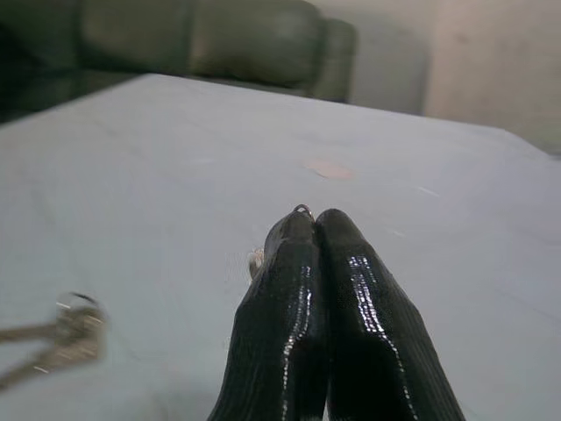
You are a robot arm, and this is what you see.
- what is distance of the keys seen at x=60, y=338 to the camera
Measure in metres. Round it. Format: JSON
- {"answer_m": 0.17}
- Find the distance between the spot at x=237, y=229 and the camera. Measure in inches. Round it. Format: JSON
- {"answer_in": 11}
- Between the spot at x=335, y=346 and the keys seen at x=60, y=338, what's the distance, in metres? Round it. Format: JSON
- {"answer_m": 0.16}
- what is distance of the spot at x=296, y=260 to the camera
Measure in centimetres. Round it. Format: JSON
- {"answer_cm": 7}
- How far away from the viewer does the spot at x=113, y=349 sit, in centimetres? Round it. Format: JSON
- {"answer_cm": 17}
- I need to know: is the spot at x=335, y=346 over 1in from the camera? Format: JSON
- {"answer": true}
